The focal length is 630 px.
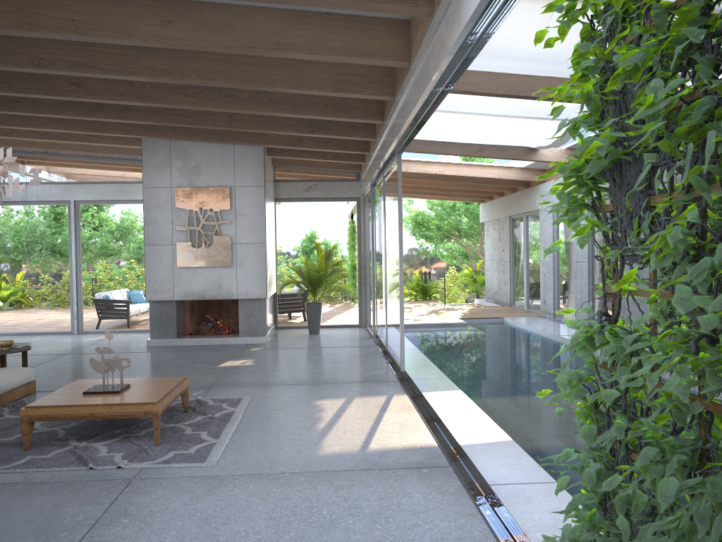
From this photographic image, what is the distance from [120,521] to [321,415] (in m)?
2.48

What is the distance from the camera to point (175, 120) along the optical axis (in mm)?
8796

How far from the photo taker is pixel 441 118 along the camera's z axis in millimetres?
9747

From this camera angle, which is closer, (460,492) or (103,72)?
(460,492)

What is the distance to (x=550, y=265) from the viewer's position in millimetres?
14019

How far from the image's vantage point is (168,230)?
10.6 meters

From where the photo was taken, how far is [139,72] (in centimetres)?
647

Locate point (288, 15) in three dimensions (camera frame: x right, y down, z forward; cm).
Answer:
(-62, -220, 539)

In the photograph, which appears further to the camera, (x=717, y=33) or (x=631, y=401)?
(x=631, y=401)

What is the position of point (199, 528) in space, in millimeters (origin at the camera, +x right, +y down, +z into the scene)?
(-870, 1392, 3376)

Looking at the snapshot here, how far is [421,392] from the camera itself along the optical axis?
6649 millimetres

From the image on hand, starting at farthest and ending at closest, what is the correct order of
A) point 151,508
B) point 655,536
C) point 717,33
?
point 151,508 > point 655,536 > point 717,33

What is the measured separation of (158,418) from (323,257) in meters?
7.20

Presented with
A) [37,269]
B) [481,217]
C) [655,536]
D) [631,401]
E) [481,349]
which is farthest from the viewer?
[481,217]

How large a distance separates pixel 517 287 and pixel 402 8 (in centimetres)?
1318

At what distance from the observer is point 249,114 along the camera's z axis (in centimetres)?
886

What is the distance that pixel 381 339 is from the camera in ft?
34.5

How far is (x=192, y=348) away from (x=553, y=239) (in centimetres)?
813

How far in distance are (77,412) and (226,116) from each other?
5196 millimetres

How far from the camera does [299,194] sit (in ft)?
41.9

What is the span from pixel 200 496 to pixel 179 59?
4.54 metres

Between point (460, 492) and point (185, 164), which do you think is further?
point (185, 164)

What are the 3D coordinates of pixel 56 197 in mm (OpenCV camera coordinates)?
(-6090, -1457, 12487)
